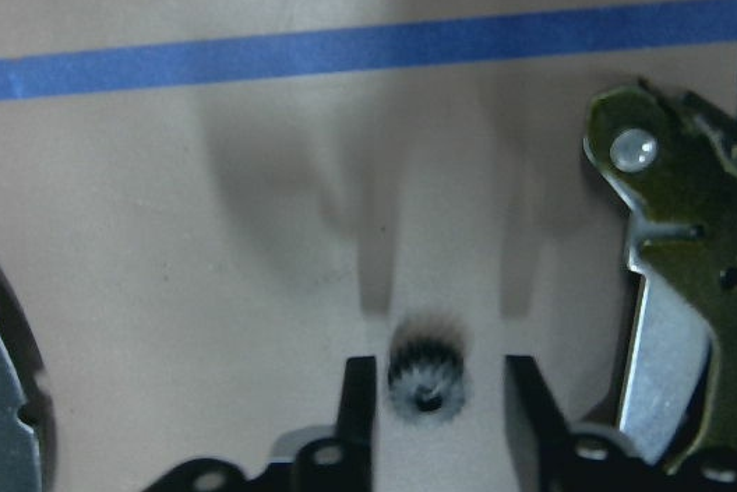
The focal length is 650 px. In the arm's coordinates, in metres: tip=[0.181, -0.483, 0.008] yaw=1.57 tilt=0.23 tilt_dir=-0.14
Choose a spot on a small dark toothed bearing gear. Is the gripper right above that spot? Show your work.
Small dark toothed bearing gear: at (427, 390)
Spot straight below the gripper: (437, 356)
Gap right in the picture ≈ -0.002 m
Gap up in the picture ≈ -0.008 m
Picture right, in the arm's axes = (cos(yaw), sin(yaw)) = (cos(1.57), sin(1.57)) = (0.001, 1.000)
Picture up, in the arm's axes = (-sin(yaw), cos(yaw)) = (-1.000, 0.001)
Move = gap right · picture right + gap up · picture up = -0.002 · (0.001, 1.000) + (-0.008) · (-1.000, 0.001) = (0.008, -0.002) m
Goal = tip + move = (0.181, -0.483) + (0.008, -0.002) = (0.189, -0.485) m
Length of the move = √(0.008² + (-0.002)²) = 0.008 m
Lined up (within 0.02 m)? 0.008 < 0.02, so yes
